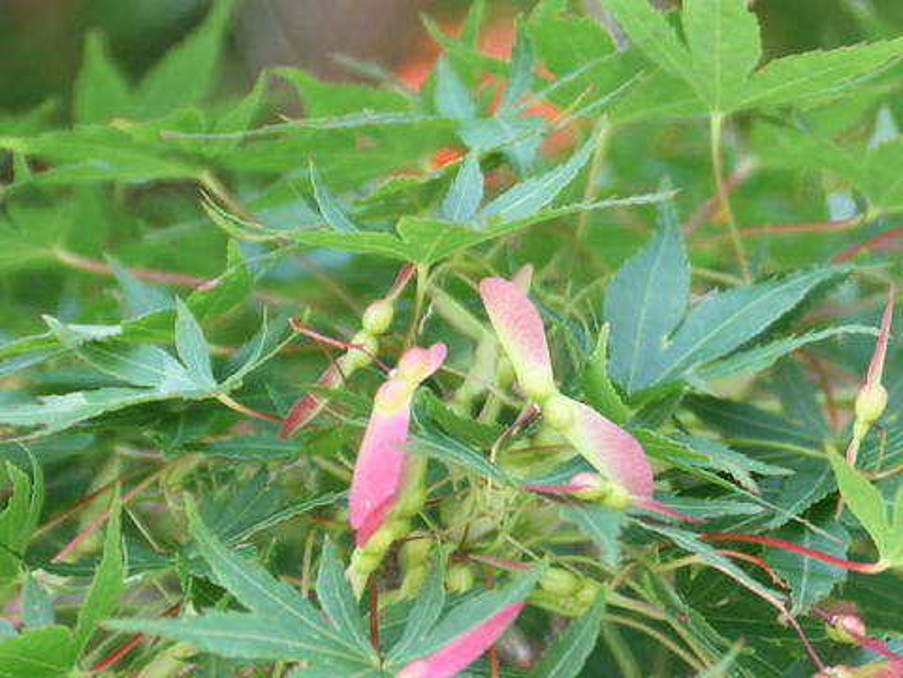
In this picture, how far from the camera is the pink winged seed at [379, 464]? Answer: Maybe 17.2 cm.
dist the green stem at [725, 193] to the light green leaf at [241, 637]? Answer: It comes to 10.8 cm.
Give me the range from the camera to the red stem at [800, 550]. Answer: 18.2 cm.
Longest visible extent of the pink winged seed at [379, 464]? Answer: Around 1.7 cm long.
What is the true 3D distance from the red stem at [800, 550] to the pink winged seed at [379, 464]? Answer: Somewhere around 4.7 cm.
